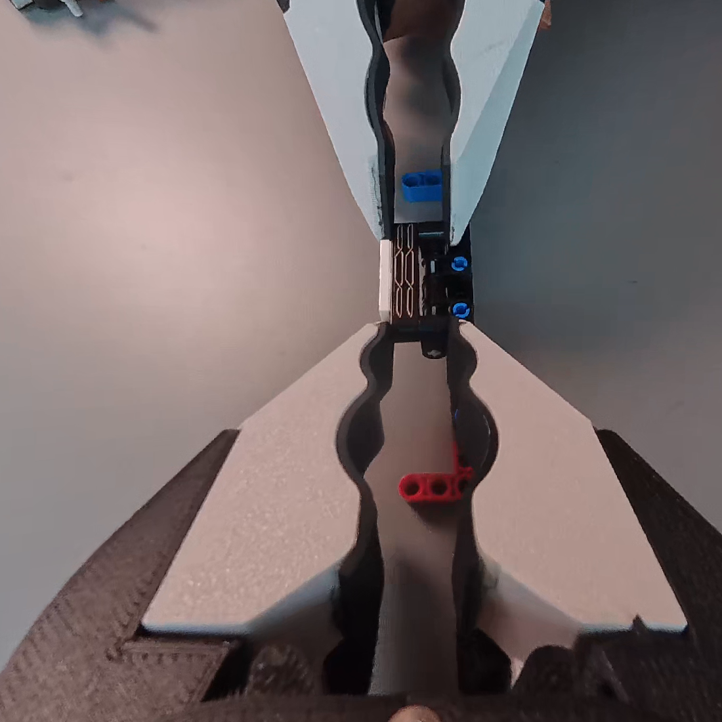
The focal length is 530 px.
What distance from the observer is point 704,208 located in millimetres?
177

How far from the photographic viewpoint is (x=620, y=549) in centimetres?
6.9

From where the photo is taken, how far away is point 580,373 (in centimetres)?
16.2

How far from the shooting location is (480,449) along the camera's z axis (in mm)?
96

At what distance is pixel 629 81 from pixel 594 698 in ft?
0.75

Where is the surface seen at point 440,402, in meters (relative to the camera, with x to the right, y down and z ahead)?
(0.027, 0.014, 0.167)

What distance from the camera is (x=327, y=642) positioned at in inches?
2.84

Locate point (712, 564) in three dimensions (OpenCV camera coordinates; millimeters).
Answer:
(48, 28, 66)

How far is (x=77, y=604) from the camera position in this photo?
69mm

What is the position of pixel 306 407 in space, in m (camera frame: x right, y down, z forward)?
(-0.009, 0.009, 0.102)

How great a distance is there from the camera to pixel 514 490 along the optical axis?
0.08 m

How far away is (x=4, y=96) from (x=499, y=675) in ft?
1.03

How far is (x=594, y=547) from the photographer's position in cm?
6.9

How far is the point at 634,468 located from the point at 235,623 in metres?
0.06

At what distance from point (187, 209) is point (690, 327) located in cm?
19.0

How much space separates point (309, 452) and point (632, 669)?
5.6 centimetres

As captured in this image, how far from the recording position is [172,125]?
241mm
